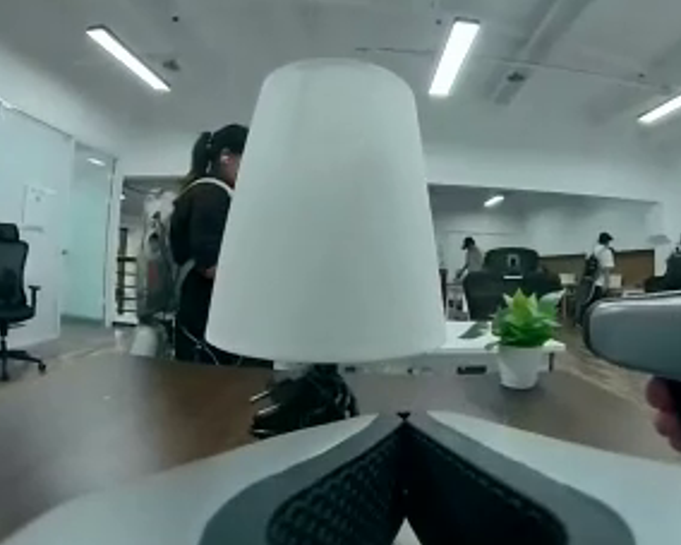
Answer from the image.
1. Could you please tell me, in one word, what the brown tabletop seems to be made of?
Wood
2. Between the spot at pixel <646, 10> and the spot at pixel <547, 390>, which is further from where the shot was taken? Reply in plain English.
The more distant is the spot at pixel <646, 10>.
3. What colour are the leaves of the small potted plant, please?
Bright green
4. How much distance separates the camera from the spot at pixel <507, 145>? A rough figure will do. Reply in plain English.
Its depth is about 4.5 m.
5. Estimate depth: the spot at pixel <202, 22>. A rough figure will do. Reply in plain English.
It's 3.5 m away.
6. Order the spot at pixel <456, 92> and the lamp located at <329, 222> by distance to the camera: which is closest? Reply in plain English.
The lamp located at <329, 222>.
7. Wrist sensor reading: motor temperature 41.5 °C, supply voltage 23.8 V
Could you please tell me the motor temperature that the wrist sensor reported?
41.5 °C
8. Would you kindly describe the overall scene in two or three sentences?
The view is of an indoor office-like space, with a large white lampshade standing over a dark brown table and a small potted plant nearby. A person with a ponytail stands behind the lampshade, and other people and office chairs can be seen further back. Parts of the gripper appear along the bottom of the view, under a ceiling fitted with bright strip lights.
